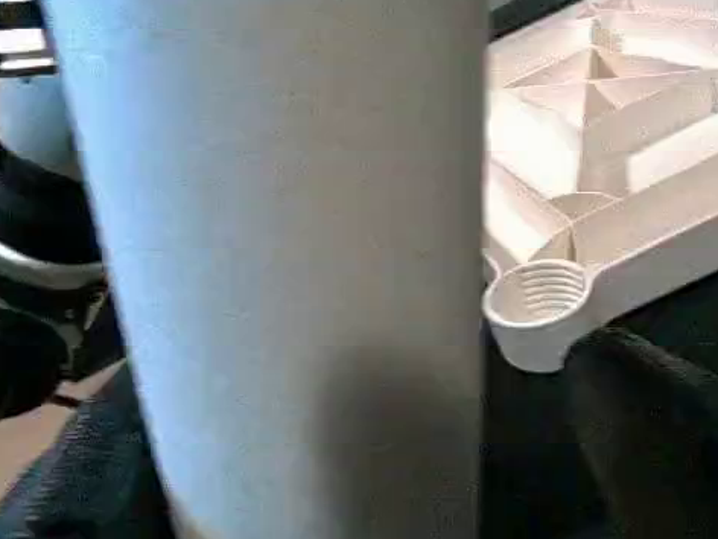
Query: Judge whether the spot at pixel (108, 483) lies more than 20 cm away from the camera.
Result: no
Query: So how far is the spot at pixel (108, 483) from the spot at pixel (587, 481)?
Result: ~23.7 cm
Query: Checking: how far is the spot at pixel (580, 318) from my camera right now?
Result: ~30.6 cm
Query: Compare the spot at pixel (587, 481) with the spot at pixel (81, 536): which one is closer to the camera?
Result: the spot at pixel (81, 536)
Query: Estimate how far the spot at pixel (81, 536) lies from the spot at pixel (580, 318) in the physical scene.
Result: ~28.5 cm
